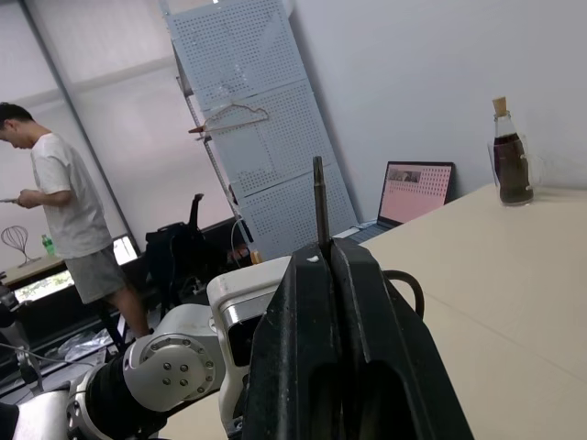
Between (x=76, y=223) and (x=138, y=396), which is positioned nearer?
(x=138, y=396)

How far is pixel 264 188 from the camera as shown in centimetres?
153.8

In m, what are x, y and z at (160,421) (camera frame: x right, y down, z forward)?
(-0.101, 0.157, 0.280)

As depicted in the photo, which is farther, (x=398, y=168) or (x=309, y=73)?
(x=309, y=73)

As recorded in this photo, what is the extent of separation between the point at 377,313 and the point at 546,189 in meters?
0.82

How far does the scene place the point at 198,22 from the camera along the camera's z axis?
4.476 ft

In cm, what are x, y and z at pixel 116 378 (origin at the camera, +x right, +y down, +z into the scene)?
(-13.0, 11.9, 27.0)

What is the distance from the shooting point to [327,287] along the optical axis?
0.07 metres

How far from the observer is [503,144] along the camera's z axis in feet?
2.18

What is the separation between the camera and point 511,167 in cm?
66.9

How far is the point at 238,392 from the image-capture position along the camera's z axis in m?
0.19

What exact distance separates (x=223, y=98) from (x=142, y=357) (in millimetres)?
1329

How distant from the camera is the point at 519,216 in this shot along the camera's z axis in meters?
0.65

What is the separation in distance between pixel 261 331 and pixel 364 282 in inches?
0.89

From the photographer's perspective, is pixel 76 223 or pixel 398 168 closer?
pixel 398 168

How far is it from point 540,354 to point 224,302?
34.3 cm

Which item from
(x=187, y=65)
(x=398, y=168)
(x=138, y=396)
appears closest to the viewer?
(x=138, y=396)

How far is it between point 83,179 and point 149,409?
1764 millimetres

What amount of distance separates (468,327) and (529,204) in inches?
15.05

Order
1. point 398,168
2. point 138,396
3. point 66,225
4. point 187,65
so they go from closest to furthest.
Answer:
point 138,396 < point 398,168 < point 187,65 < point 66,225

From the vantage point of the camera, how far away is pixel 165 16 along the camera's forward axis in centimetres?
134.1

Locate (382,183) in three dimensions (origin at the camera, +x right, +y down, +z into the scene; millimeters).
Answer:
(342, -138, 1322)

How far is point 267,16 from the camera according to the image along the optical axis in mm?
1417
